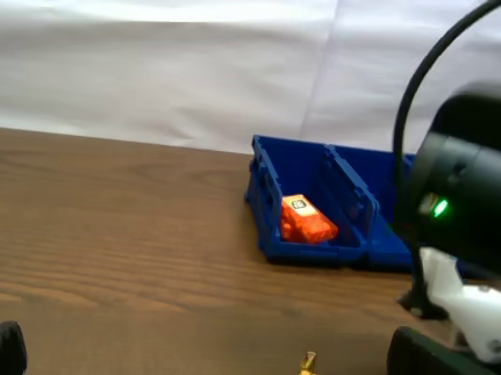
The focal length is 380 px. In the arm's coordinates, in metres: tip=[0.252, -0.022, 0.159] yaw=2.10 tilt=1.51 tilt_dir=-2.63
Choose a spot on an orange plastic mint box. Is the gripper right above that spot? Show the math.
Orange plastic mint box: pixel (306, 226)
Going straight down, the gripper lands: below the image
Error right in the image: about 0.112 m
Error up in the image: about 0.265 m
Image right, in the arm's axes = (cos(yaw), sin(yaw)) = (cos(2.10), sin(2.10)) = (-0.505, 0.863)
Image up, in the arm's axes = (-sin(yaw), cos(yaw)) = (-0.863, -0.505)
Move = error right * image right + error up * image up = 0.112 * (-0.505, 0.863) + 0.265 * (-0.863, -0.505) = (-0.285, -0.037) m
New position = tip + move = (0.252, -0.022) + (-0.285, -0.037) = (-0.033, -0.059) m
Distance to move = sqrt((-0.285)^2 + (-0.037)^2) = 0.287 m
Lined up (within 0.02 m)? 0.287 >= 0.02, so no
